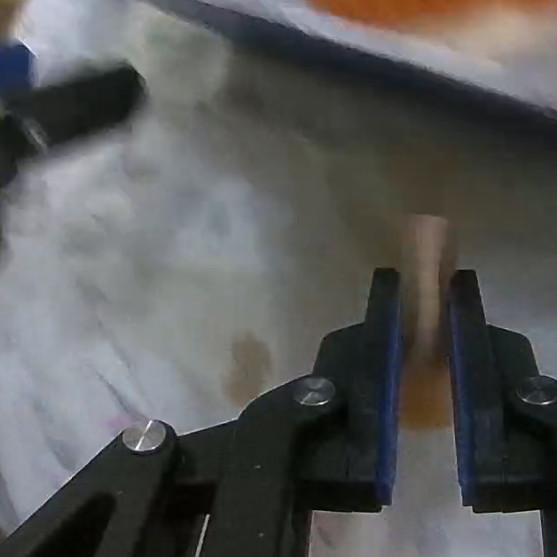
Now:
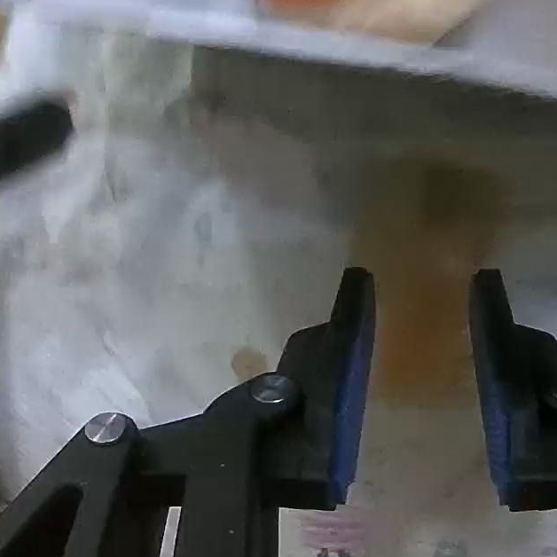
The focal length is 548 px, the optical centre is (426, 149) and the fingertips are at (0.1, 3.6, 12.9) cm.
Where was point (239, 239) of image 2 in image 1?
[254, 234]
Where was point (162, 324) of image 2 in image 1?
[163, 305]
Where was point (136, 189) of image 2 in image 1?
[153, 173]
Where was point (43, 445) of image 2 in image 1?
[14, 413]
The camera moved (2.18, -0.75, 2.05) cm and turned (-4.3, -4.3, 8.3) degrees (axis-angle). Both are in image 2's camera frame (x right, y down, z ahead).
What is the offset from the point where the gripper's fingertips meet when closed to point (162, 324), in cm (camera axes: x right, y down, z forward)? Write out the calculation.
Same point in image 1: (163, 305)
Lens distortion: too large to triangulate
Depth ≈ 19.3 cm
Right of the camera ≈ -10.5 cm
Down from the camera ≈ 7.0 cm
Offset = (right, down, depth) - fingertips = (-10.5, 7.0, 19.3) - (0.1, 3.6, 12.9) = (-10.6, 3.4, 6.4) cm
Would closing now pinch that exact spot? no
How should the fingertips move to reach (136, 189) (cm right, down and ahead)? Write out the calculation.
Same point in image 1: (153, 173)
Lens distortion: too large to triangulate
Depth ≈ 21.4 cm
Right of the camera ≈ -12.6 cm
Down from the camera ≈ 1.7 cm
Offset = (right, down, depth) - fingertips = (-12.6, 1.7, 21.4) - (0.1, 3.6, 12.9) = (-12.7, -1.9, 8.5) cm
Would closing now pinch that exact spot? no
